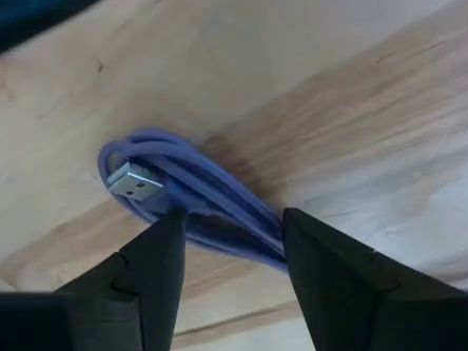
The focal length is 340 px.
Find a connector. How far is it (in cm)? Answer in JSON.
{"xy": [135, 182], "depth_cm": 10.5}
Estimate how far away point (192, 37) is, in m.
0.09
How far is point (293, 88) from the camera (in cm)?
9.2
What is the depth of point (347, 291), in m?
0.07
